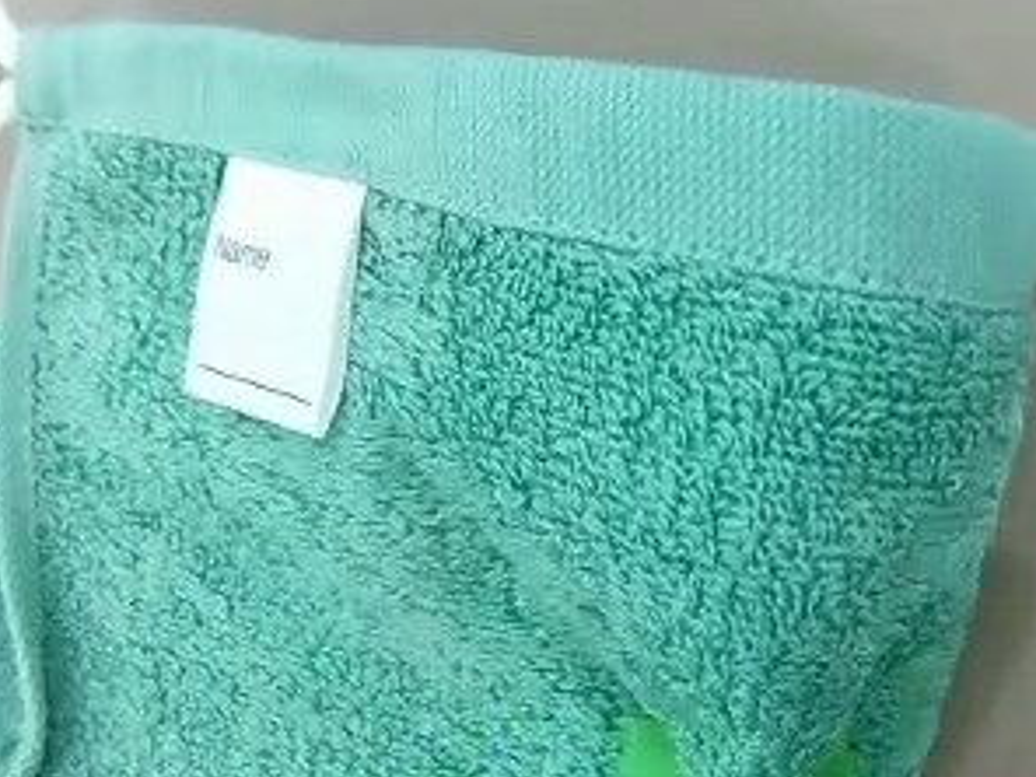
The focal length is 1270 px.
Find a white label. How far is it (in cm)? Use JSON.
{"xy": [281, 295], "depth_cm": 14.5}
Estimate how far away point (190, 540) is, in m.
0.162
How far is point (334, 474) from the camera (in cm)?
14.8
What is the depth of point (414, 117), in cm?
13.4
